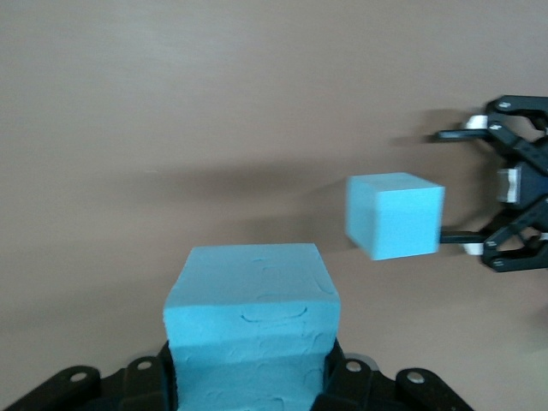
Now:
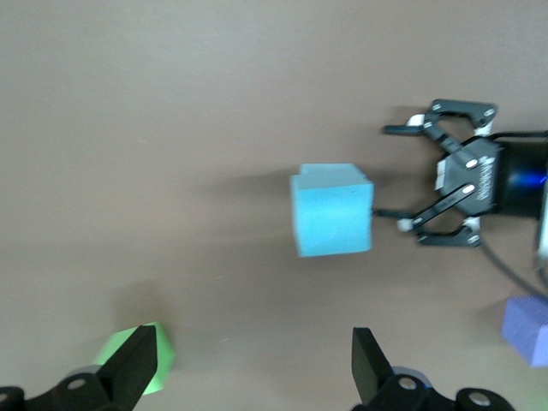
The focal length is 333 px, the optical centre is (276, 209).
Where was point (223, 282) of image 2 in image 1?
hidden
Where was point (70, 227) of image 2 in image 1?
[56, 294]
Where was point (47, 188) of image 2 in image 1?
[18, 248]
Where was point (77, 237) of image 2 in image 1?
[67, 305]
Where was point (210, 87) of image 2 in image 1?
[232, 94]
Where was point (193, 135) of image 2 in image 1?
[213, 157]
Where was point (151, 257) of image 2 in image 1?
hidden
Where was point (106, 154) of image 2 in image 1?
[99, 193]
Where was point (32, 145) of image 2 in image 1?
out of view
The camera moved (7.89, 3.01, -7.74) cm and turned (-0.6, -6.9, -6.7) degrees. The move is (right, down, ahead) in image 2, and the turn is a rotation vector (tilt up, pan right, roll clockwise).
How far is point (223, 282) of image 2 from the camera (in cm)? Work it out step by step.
In image 1: hidden, so can't triangulate
Estimated depth ~ 43.1 cm
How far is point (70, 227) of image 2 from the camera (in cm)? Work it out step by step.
In image 1: (56, 294)
Lens distortion: small
Corrected for the turn = (56, 294) rotated by (0.6, 6.9, 6.7) degrees = (103, 262)
Disparity in y = 262 - 227 = 35 px
Pixels from centre = 262 - 209 = 53 px
Depth = (focal length * move down - pixels from centre * move ahead) / disparity = (333 * 3.01 - 53 * (-7.74)) / 35 = (1002.33 - (-410.22)) / 35 = 1412.55 / 35 = 40.4 cm
